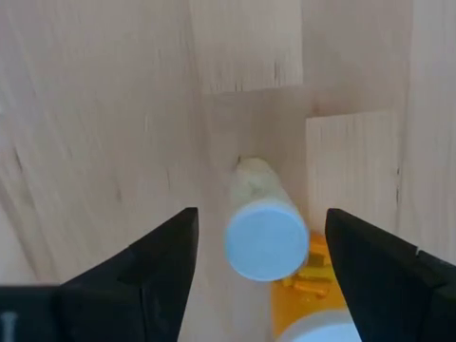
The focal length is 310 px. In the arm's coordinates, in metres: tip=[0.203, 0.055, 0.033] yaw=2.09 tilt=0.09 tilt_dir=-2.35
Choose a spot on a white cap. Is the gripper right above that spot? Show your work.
White cap: at (267, 233)
Going straight down, the gripper lands at: (263, 219)
Offset right in the image ≈ 0.000 m
Offset up in the image ≈ 0.004 m
Image right, in the arm's axes = (cos(yaw), sin(yaw)) = (cos(2.09), sin(2.09)) = (-0.496, 0.868)
Image up, in the arm's axes = (-sin(yaw), cos(yaw)) = (-0.868, -0.496)
Move = offset right × image right + offset up × image up = 0.000 × (-0.496, 0.868) + 0.004 × (-0.868, -0.496) = (-0.003, -0.002) m
New position = tip + move = (0.203, 0.055) + (-0.003, -0.002) = (0.200, 0.053) m
Length of the move = √((-0.003)² + (-0.002)²) = 0.004 m
Lined up (within 0.02 m)? 0.004 < 0.02, so yes
